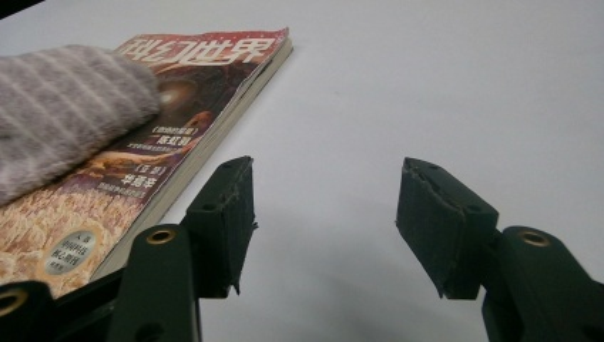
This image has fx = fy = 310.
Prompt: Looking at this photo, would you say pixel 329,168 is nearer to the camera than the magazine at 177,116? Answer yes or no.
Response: yes

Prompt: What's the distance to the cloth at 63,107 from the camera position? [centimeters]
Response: about 18.4 centimeters

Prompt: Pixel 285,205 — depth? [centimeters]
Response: about 16.1 centimeters

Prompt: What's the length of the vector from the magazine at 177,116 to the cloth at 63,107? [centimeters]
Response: about 6.4 centimeters

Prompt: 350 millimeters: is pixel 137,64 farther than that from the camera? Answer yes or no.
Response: no

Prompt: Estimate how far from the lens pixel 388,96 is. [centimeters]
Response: about 21.5 centimeters

